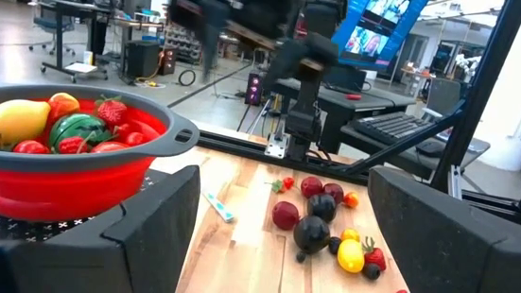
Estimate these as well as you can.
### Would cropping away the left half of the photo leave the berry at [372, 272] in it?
Yes

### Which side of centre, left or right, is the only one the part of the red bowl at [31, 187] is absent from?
Right

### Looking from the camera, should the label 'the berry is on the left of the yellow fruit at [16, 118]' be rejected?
Yes

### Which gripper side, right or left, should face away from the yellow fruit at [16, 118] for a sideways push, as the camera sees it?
Right

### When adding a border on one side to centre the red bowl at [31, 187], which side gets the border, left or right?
Left

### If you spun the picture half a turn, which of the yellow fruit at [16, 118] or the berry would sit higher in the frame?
The berry

